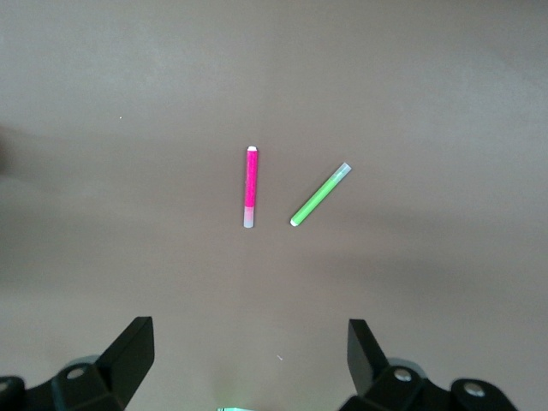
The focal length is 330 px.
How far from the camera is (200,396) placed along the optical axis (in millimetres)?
649

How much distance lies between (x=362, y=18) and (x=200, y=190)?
361 millimetres

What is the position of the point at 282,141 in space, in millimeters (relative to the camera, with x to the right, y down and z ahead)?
(10, -104, 528)

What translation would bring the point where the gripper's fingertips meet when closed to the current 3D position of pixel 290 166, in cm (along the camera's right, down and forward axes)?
(3.4, -12.5, 37.3)

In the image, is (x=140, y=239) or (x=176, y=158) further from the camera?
(x=140, y=239)

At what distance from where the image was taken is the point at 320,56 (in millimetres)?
496

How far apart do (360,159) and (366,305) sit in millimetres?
261

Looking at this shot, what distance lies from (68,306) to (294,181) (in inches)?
18.77

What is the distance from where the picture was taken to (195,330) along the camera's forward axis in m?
0.614

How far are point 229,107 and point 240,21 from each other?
0.124 m

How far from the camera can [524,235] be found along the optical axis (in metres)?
0.555

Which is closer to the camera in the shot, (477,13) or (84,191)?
(477,13)

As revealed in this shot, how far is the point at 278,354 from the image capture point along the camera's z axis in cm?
62.2

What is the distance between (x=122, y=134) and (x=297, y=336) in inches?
18.34

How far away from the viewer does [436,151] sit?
52.6 cm

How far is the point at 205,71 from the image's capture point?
0.505m

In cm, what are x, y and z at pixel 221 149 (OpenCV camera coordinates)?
(-8.8, -9.2, 53.3)

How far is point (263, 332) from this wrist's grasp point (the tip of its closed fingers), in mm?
480

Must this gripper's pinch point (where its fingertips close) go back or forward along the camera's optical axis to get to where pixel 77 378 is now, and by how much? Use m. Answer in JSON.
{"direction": "back", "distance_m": 0.060}

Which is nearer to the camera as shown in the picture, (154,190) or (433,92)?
(433,92)

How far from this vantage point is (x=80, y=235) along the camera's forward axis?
573mm

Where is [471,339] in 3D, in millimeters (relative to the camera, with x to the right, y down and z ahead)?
(360, 244, 604)

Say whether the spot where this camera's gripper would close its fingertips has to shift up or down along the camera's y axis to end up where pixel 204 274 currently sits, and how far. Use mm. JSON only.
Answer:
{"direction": "down", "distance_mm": 60}

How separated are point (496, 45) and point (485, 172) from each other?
189mm

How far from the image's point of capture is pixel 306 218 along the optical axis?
55.6 cm
